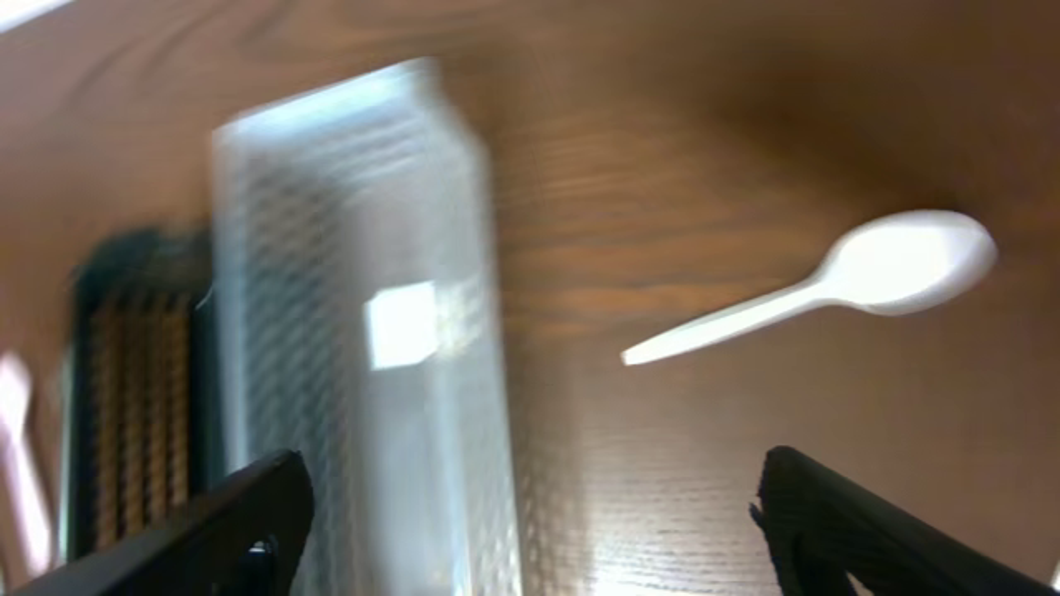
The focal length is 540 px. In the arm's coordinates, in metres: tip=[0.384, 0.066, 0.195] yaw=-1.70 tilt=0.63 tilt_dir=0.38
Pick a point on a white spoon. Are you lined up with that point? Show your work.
White spoon: at (911, 257)
Spot straight below the gripper: (654, 404)
Error right in the picture ≈ 0.120 m
Error up in the picture ≈ 0.072 m
Picture right, in the arm's axes = (cos(yaw), sin(yaw)) = (cos(-1.70), sin(-1.70)) = (-0.129, -0.992)
Picture up, in the arm's axes = (-sin(yaw), cos(yaw)) = (0.992, -0.129)
Move = error right × picture right + error up × picture up = 0.120 × (-0.129, -0.992) + 0.072 × (0.992, -0.129) = (0.056, -0.128) m
Target = tip + move = (0.384, 0.066) + (0.056, -0.128) = (0.440, -0.062) m
Length of the move = √(0.056² + (-0.128)²) = 0.140 m
Lined up (within 0.02 m)? 0.140 ≥ 0.02, so no
